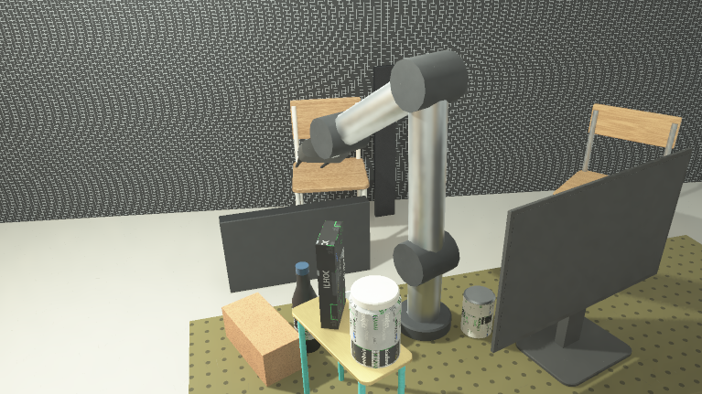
What's the camera's distance to the monitor located at [582, 264] in meters? Roughly is fine. The monitor located at [582, 264] sits about 1.1m away.
Which is more close to camera, point [366, 206] or the can located at [478, 312]? The closer one is the can located at [478, 312].
How far is point [295, 367] from me, looking through this camera in meters? Roughly is fine. Point [295, 367] sits about 1.2m away.
